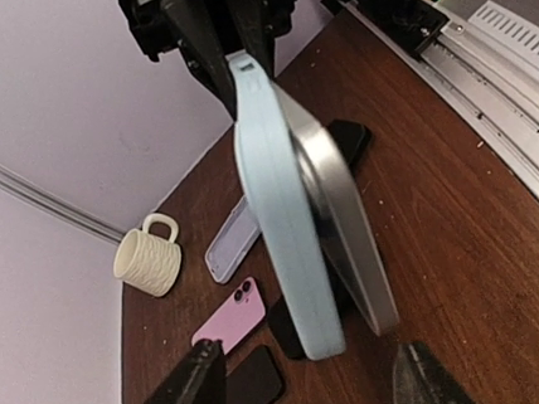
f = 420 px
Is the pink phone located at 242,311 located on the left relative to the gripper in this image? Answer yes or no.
Yes
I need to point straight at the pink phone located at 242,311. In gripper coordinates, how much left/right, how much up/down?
Left: 8.3 centimeters, down: 30.7 centimeters.
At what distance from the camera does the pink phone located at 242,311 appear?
Roughly 49.3 centimeters.
